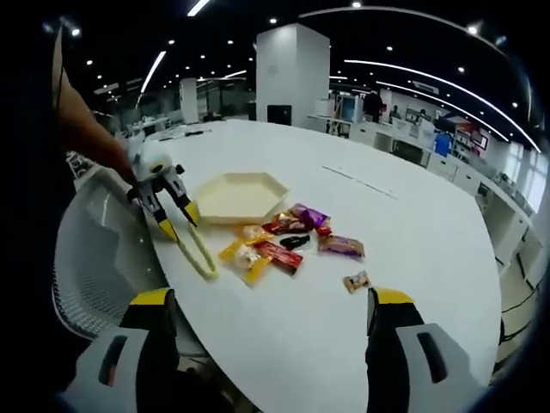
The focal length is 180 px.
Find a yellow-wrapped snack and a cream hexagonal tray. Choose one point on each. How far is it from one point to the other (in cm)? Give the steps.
Yellow-wrapped snack: at (239, 253), depth ≈ 26.8 cm
Cream hexagonal tray: at (234, 198), depth ≈ 43.2 cm
Difference in the image plane ≈ 10.4 cm
Depth difference = 43.2 - 26.8 = 16.4 cm
Straight-line distance = √(difference in the image plane² + depth difference²) = √(10.4² + 16.4²) = 19.4 cm
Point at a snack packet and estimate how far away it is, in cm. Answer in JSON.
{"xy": [357, 281], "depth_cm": 23.9}
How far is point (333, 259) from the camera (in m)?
0.29
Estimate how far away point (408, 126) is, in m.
1.62
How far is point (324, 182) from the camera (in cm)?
52.5
